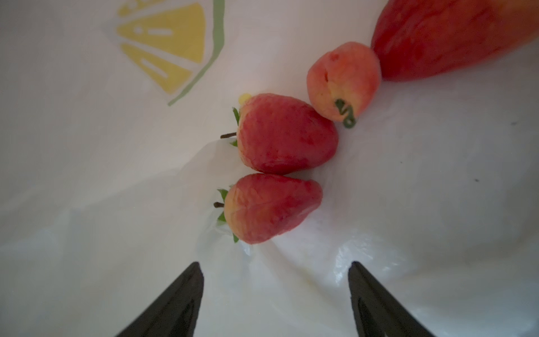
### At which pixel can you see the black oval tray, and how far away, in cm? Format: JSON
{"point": null, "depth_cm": null}

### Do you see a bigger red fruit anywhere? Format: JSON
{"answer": true}

